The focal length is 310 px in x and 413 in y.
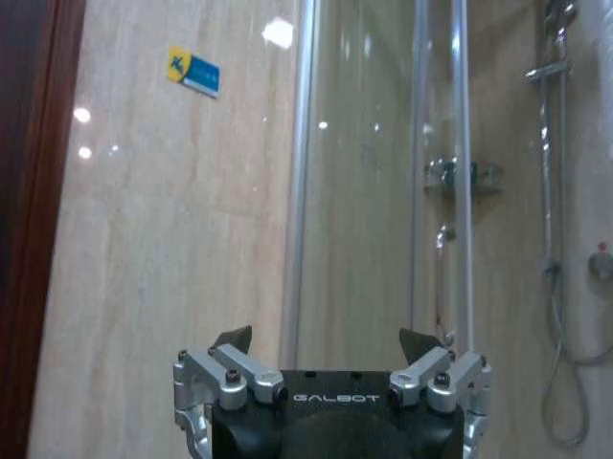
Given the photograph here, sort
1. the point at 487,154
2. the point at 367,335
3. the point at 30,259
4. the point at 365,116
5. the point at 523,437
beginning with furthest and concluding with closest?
the point at 487,154, the point at 523,437, the point at 365,116, the point at 367,335, the point at 30,259

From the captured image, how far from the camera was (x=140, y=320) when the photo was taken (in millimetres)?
628

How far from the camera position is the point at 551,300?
1.043 m

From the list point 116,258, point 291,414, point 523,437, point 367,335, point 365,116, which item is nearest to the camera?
point 291,414

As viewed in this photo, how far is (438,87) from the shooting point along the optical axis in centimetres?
60.4

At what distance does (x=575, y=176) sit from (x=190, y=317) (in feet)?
4.046

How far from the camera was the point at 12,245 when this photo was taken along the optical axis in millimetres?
519

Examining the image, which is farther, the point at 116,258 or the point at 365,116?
the point at 365,116

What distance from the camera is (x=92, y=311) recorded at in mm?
582

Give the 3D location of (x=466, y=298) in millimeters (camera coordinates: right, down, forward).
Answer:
(258, 86, 517)

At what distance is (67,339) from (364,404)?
2.113ft

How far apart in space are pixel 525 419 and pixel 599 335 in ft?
1.007

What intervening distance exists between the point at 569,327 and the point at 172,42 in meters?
1.316

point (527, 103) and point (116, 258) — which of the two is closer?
point (116, 258)

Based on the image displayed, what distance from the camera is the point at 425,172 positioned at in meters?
0.587

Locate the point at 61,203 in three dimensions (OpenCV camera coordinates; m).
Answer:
(-0.460, -0.037, 0.566)

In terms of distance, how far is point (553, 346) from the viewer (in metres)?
1.029

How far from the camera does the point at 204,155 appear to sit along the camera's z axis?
72.9 centimetres

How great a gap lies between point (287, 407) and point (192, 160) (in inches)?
26.27

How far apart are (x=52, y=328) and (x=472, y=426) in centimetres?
67.4

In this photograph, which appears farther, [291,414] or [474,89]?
[474,89]

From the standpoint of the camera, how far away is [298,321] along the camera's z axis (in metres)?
0.803

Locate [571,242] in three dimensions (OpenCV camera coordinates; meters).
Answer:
(0.858, 0.031, 1.024)
